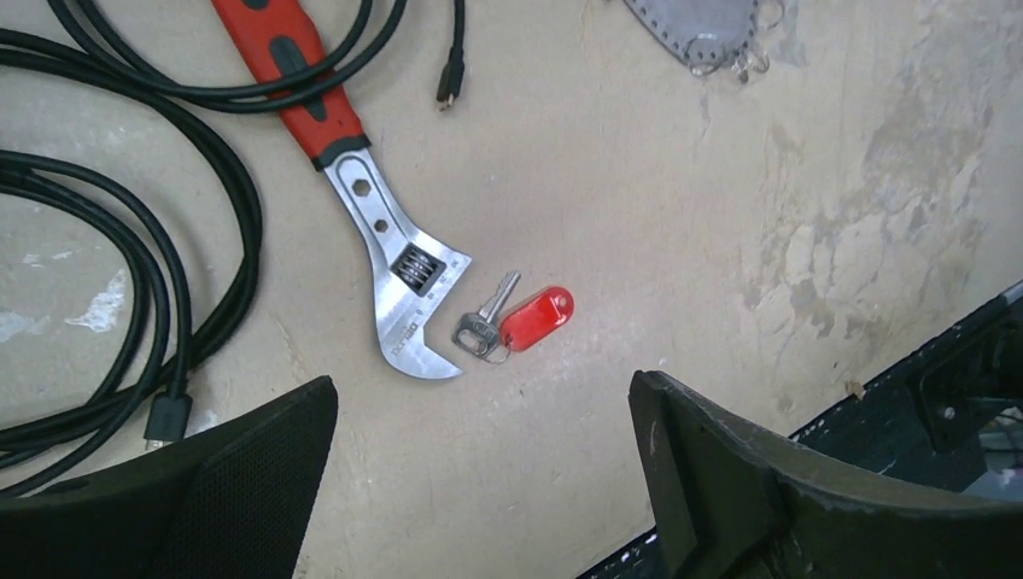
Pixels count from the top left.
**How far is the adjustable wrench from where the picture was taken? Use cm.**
That's 23.4 centimeters.

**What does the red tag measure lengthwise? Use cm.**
I'd say 4.7 centimeters.

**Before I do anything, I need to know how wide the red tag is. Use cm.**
About 2.2 centimeters, judging by the image.

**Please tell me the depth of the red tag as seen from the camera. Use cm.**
It's 29.4 centimeters away.

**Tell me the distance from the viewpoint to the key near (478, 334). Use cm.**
Around 28.5 centimeters.

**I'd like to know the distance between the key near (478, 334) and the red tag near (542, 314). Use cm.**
3.8 centimeters

